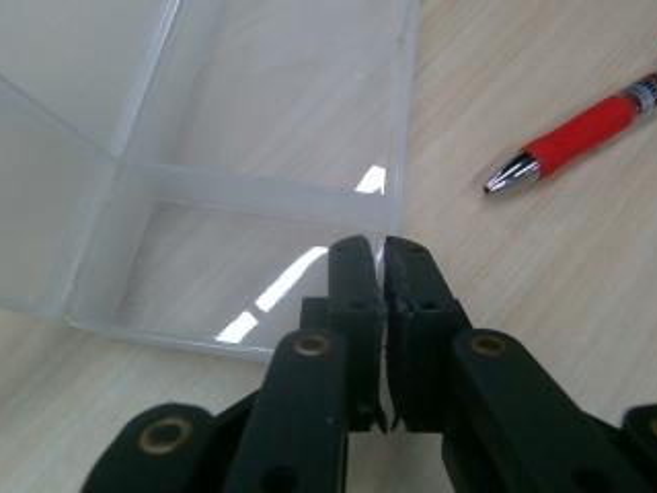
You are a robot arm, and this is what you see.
From the camera's point of view, is the box seen at (257, 134) or the spot at pixel (138, 397) farther away? Return JSON.

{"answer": "box seen at (257, 134)"}

How far is the spot at pixel (436, 337) from where the picture was taken? (in metres) Return JSON.

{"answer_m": 0.075}

From the viewpoint of this shot, is the spot at pixel (378, 469) under 0.07m away? Return JSON.

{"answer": false}

